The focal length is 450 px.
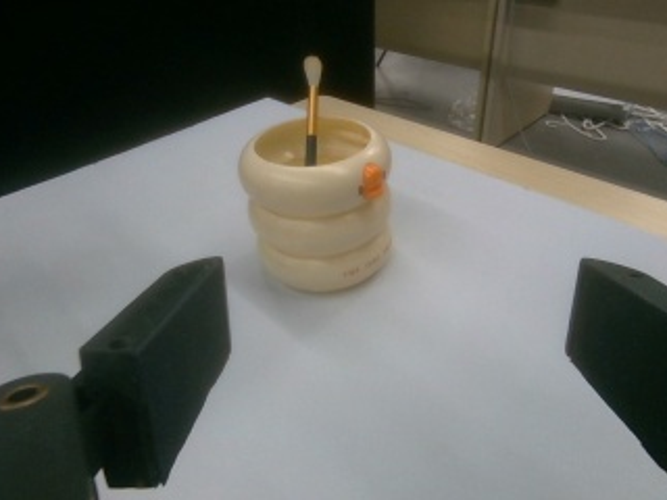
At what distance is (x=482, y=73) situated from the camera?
1.698m

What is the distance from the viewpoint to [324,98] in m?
0.695

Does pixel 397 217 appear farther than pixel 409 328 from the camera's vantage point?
Yes

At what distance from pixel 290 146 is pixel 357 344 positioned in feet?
0.508

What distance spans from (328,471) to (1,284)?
0.299m

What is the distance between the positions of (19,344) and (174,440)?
0.303 m

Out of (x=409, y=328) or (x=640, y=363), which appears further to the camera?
(x=409, y=328)

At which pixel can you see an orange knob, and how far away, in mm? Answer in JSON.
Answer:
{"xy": [369, 182], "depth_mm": 277}

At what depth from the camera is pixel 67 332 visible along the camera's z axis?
1.043ft

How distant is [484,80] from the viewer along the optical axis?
1.707 meters

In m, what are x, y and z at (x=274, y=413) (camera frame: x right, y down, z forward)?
(-0.033, 0.093, 0.257)

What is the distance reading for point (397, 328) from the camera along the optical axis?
0.300m

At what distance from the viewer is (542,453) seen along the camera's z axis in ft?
0.741

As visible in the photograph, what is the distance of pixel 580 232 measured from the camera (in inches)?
14.33

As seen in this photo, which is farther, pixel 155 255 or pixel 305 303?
pixel 155 255

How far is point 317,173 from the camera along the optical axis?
0.270m

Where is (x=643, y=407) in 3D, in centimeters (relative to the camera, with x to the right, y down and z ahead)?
(5.4, 2.7, 7.6)

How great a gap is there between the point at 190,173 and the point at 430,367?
335 millimetres
